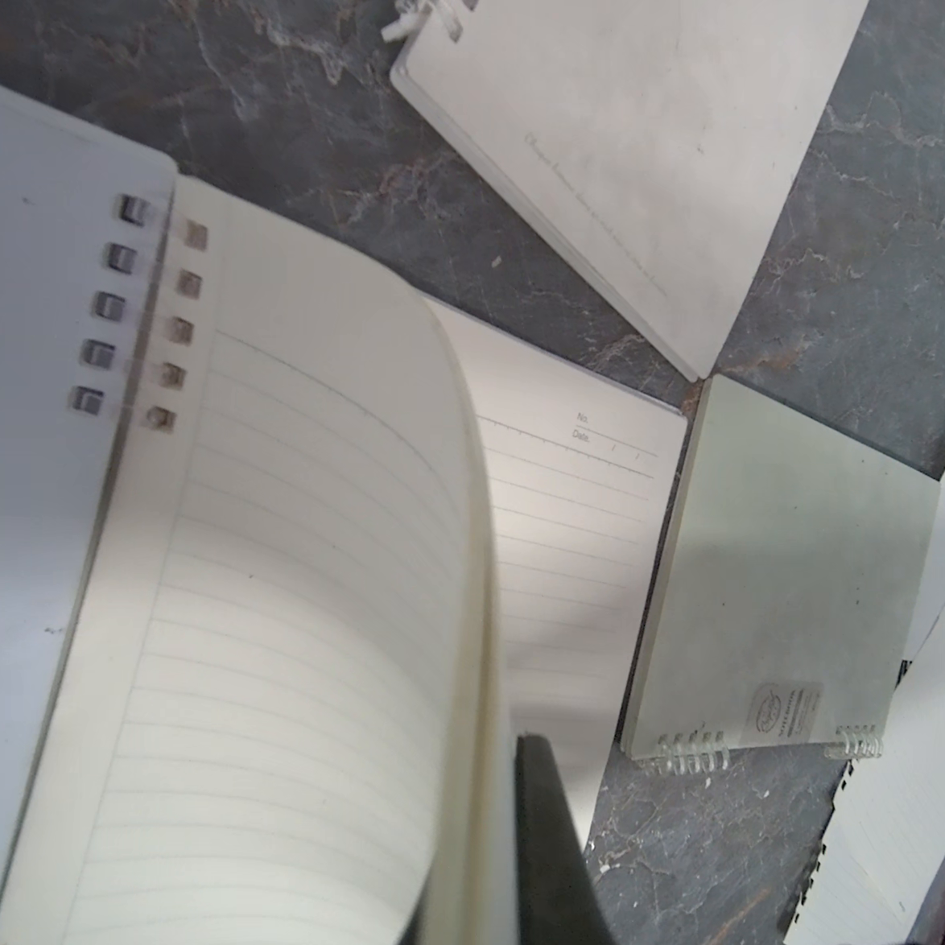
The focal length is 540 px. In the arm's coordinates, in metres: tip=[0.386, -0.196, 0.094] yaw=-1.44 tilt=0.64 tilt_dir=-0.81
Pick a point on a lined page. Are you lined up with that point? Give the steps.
Lined page: at (229, 827)
Going straight down, the gripper lands at: (371, 629)
Error right in the picture ≈ -0.040 m
Error up in the picture ≈ -0.043 m
Picture right, in the arm's axes = (cos(yaw), sin(yaw)) = (cos(-1.44), sin(-1.44)) = (0.130, -0.991)
Picture up, in the arm's axes = (-sin(yaw), cos(yaw)) = (0.991, 0.130)
Move = error right × picture right + error up × picture up = -0.040 × (0.130, -0.991) + (-0.043) × (0.991, 0.130) = (-0.048, 0.034) m
New position = tip + move = (0.386, -0.196) + (-0.048, 0.034) = (0.338, -0.162) m
Length of the move = √((-0.048)² + 0.034²) = 0.059 m
Lined up (within 0.02 m)? 0.059 ≥ 0.02, so no
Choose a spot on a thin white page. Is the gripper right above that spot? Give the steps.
Thin white page: at (583, 444)
Going straight down, the gripper lands at: (371, 629)
Error right in the picture ≈ 0.081 m
Error up in the picture ≈ 0.047 m
Picture right, in the arm's axes = (cos(yaw), sin(yaw)) = (cos(-1.44), sin(-1.44)) = (0.130, -0.991)
Picture up, in the arm's axes = (-sin(yaw), cos(yaw)) = (0.991, 0.130)
Move = error right × picture right + error up × picture up = 0.081 × (0.130, -0.991) + 0.047 × (0.991, 0.130) = (0.057, -0.074) m
New position = tip + move = (0.386, -0.196) + (0.057, -0.074) = (0.443, -0.270) m
Length of the move = √(0.057² + (-0.074)²) = 0.093 m
Lined up (within 0.02 m)? 0.093 ≥ 0.02, so no
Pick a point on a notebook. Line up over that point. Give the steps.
Notebook: at (615, 112)
Going straight down, the gripper lands at: (371, 629)
Error right in the picture ≈ 0.088 m
Error up in the picture ≈ 0.152 m
Picture right, in the arm's axes = (cos(yaw), sin(yaw)) = (cos(-1.44), sin(-1.44)) = (0.130, -0.991)
Picture up, in the arm's axes = (-sin(yaw), cos(yaw)) = (0.991, 0.130)
Move = error right × picture right + error up × picture up = 0.088 × (0.130, -0.991) + 0.152 × (0.991, 0.130) = (0.162, -0.067) m
New position = tip + move = (0.386, -0.196) + (0.162, -0.067) = (0.548, -0.263) m
Length of the move = √(0.162² + (-0.067)²) = 0.175 m
Lined up before moving (within 0.02 m)? 0.175 ≥ 0.02, so no
